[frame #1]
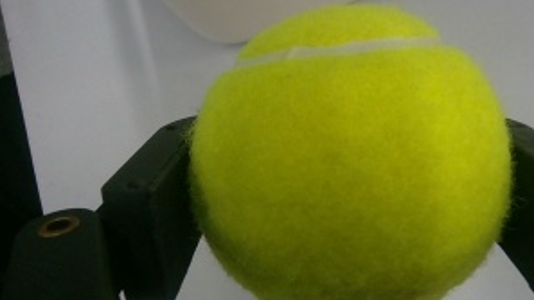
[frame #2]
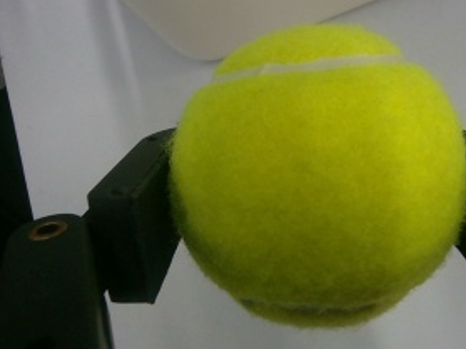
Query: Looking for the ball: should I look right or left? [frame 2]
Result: Right.
